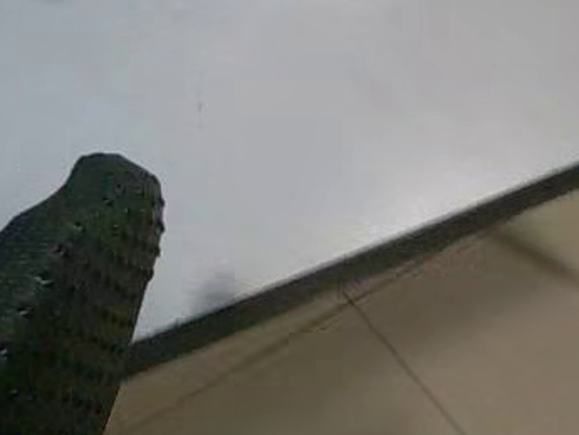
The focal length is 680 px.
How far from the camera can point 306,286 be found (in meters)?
0.201

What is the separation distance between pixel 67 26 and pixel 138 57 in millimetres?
34

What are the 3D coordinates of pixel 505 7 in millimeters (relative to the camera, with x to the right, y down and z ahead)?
(98, -95, 291)

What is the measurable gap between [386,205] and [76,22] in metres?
0.144

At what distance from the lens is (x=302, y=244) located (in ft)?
0.663

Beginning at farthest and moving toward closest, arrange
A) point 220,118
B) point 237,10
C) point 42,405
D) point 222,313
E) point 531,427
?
point 531,427 → point 237,10 → point 220,118 → point 222,313 → point 42,405

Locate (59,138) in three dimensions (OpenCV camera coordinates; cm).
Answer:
(-7.4, -2.6, 22.2)

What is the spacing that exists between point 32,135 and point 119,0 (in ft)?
0.270

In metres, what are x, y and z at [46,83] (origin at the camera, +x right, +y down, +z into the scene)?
(-0.085, -0.047, 0.239)

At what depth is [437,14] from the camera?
0.285 metres

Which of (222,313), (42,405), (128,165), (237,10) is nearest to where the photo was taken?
(42,405)

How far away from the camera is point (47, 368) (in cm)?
6.9

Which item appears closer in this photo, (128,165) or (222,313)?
(128,165)

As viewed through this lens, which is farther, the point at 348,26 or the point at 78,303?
the point at 348,26

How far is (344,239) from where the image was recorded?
0.670 feet

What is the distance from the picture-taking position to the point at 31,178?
0.211 meters

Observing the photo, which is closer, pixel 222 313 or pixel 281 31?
pixel 222 313

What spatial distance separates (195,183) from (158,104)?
39 millimetres

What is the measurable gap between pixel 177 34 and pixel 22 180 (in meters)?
0.088

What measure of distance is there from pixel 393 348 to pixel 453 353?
0.083 m

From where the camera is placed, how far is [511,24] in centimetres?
28.3

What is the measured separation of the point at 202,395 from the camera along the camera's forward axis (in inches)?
35.27

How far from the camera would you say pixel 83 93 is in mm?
237
